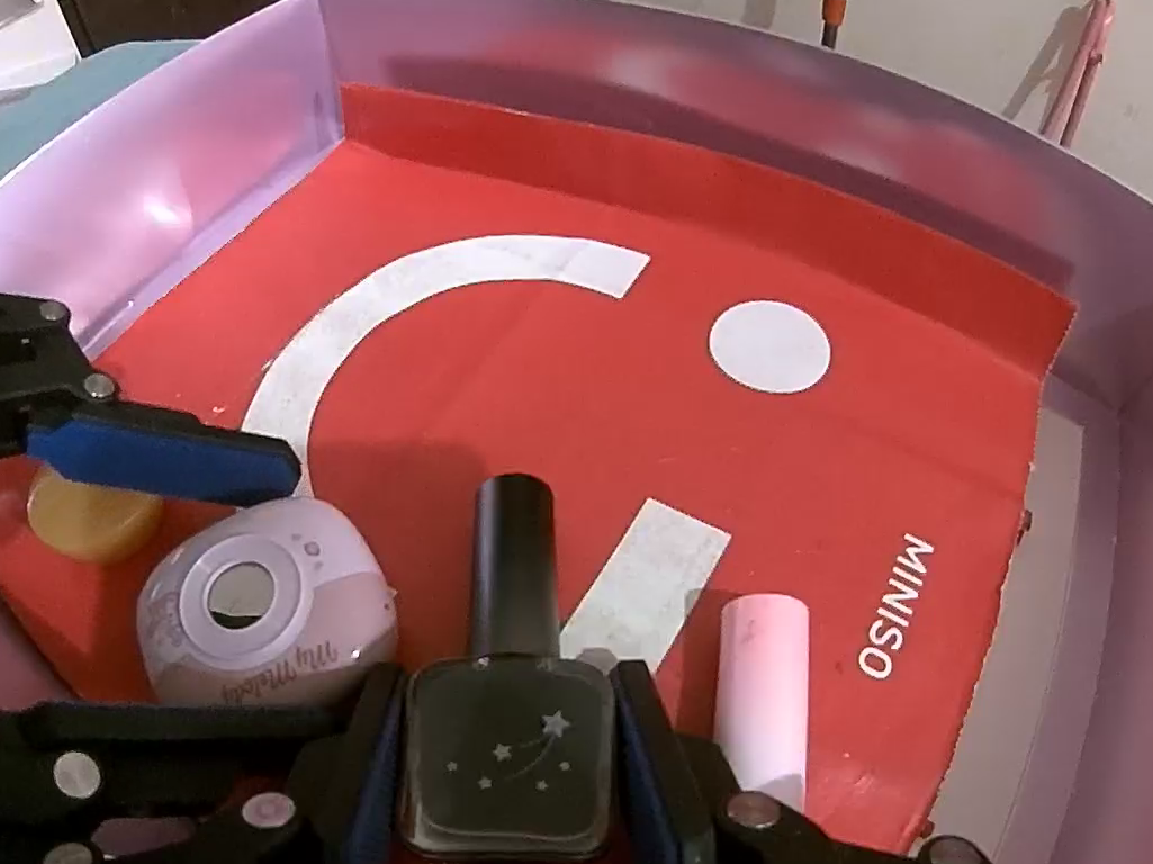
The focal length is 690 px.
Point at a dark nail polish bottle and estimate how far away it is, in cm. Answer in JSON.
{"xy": [506, 729], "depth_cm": 10.4}
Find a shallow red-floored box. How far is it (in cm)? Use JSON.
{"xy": [557, 353], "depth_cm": 17.5}
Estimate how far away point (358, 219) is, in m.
0.21
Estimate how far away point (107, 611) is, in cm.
14.4
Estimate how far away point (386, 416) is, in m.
0.17
